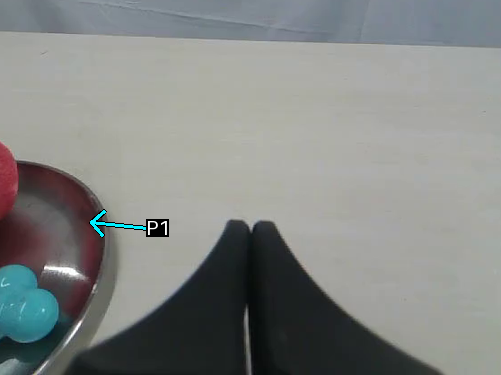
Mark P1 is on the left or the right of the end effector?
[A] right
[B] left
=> [B] left
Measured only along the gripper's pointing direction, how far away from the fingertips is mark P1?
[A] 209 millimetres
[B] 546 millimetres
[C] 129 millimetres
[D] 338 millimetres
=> [A] 209 millimetres
